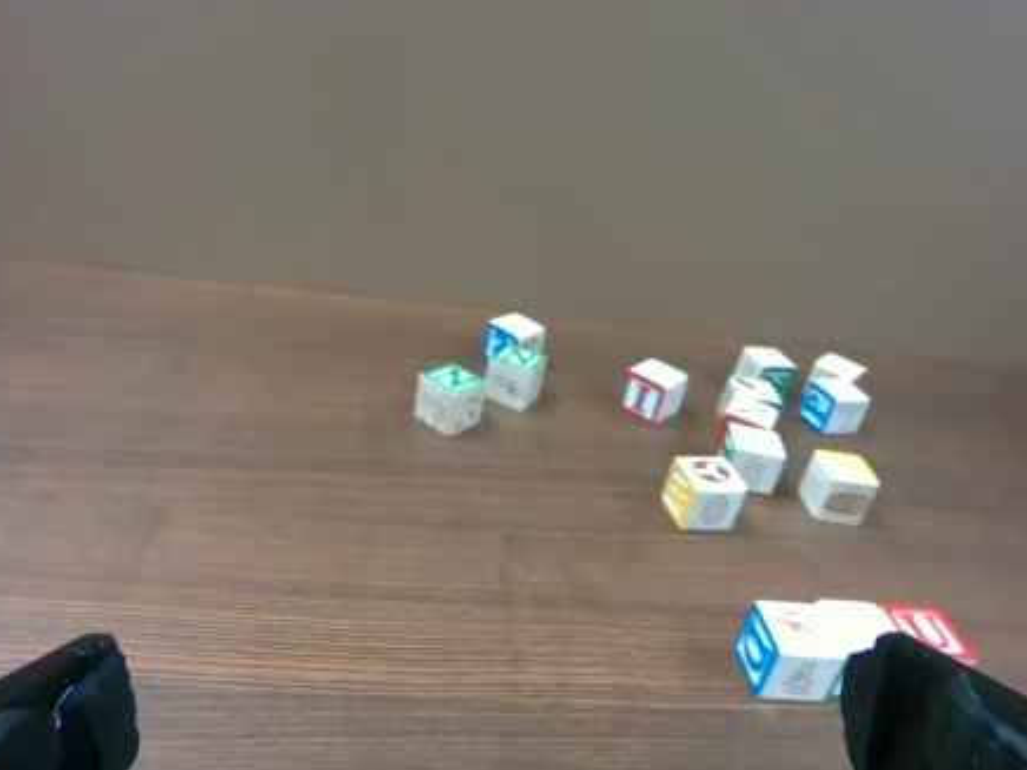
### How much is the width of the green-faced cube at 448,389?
0.038 meters

